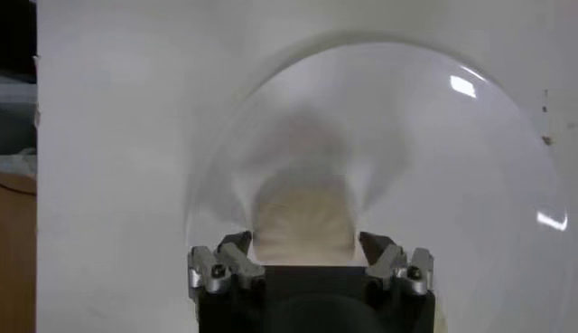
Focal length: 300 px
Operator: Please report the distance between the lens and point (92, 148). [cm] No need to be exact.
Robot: About 24 cm.
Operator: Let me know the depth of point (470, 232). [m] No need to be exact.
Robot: 0.27 m from the camera.
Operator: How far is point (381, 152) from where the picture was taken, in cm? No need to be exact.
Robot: The camera is 26 cm from point (381, 152).
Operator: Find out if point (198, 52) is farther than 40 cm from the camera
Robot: No
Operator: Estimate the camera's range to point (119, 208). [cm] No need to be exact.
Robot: It's 24 cm away.
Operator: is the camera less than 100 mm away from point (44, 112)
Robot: No
